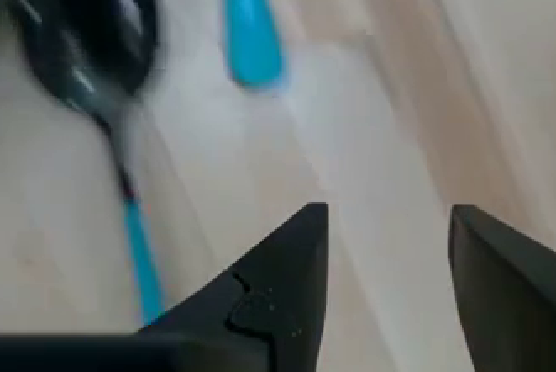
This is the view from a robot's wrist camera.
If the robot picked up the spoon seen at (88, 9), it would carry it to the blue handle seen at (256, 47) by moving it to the right in the frame.
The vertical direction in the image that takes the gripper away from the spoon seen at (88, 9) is down.
